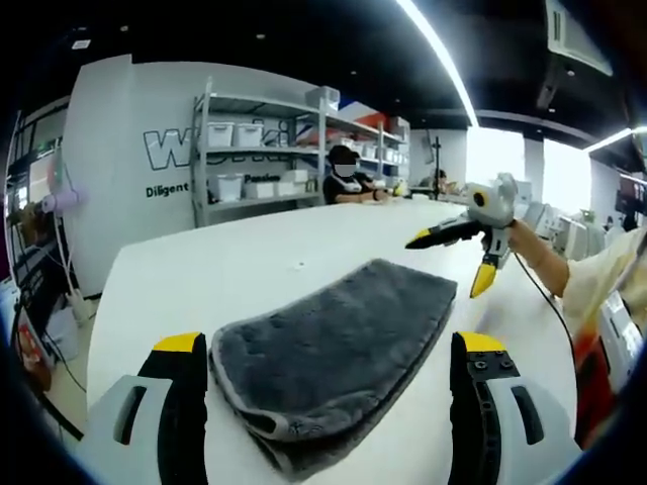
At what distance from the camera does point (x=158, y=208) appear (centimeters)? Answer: Approximately 180.9cm.
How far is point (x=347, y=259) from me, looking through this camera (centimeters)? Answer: The camera is 51.5cm from point (x=347, y=259).
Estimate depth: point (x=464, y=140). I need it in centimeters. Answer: Estimated at 467.0cm.
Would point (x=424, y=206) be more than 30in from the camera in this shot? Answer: Yes
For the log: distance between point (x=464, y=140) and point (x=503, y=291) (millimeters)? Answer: About 6324mm, straight-line.
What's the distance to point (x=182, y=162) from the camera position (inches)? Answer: Approximately 74.9in.
